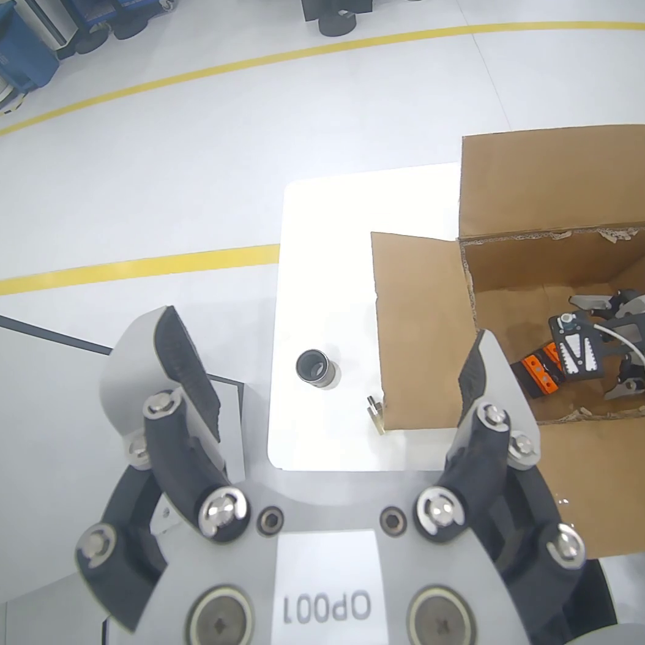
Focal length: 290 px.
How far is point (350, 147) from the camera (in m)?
1.496
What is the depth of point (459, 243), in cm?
38.7
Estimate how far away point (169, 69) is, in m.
1.950
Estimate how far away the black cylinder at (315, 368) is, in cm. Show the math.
Actual span ≈ 4.9 cm
Edge pixels: (303, 381), (327, 358)
Span in the image = √((327 - 303)² + (381 - 358)²) = 33 px
Depth = focal length × actual span / span in the image = 290 × 4.9 / 33 = 43.1 cm
